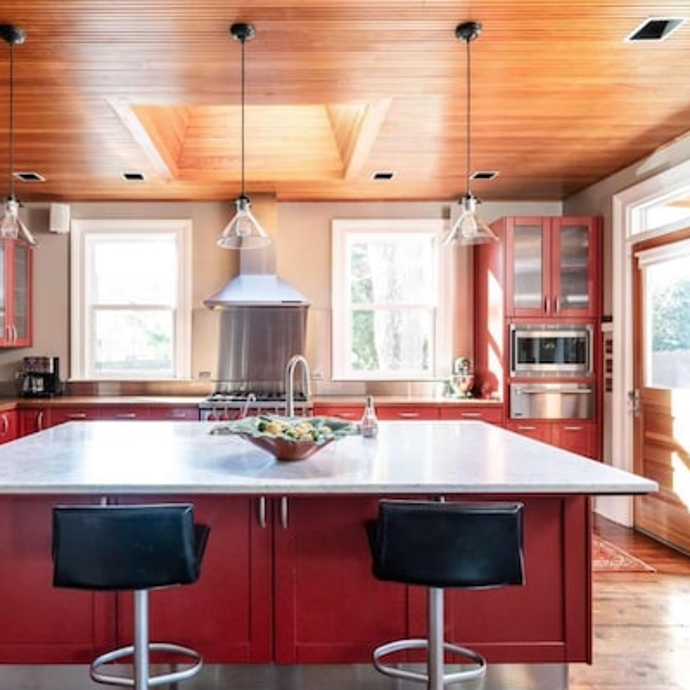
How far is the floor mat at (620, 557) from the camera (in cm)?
370.4
